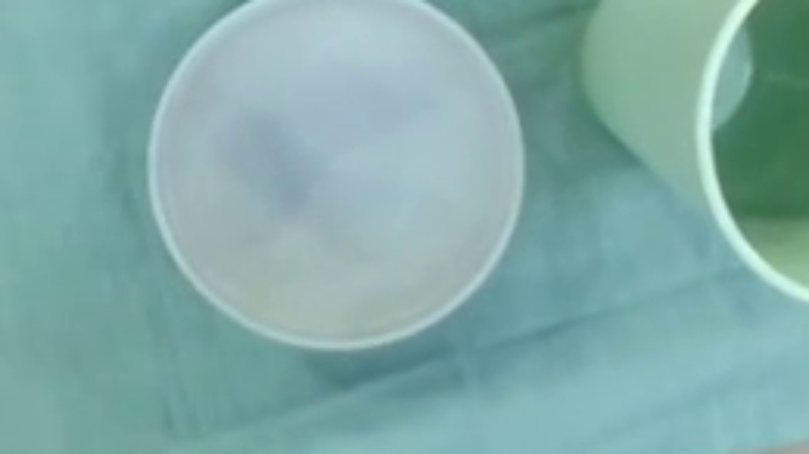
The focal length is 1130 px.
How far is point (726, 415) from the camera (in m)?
0.451
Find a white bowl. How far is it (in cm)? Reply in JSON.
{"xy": [334, 129], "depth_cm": 37.7}
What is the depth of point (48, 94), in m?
0.374
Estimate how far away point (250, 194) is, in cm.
37.1
